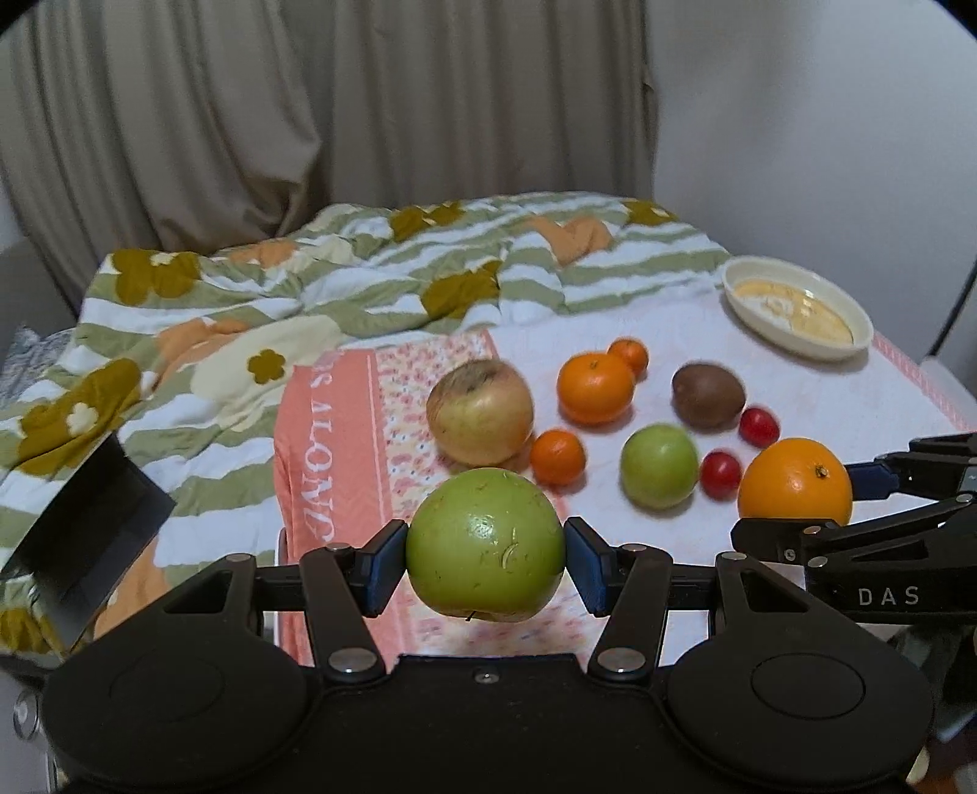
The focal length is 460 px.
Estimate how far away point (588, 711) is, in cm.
5.2
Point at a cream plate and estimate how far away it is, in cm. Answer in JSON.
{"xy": [775, 329], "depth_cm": 37.7}
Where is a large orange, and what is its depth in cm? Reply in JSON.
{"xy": [795, 478], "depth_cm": 15.7}
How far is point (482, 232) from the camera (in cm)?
107.1
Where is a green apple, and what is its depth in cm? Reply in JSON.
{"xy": [486, 535], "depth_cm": 12.9}
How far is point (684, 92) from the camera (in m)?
1.016
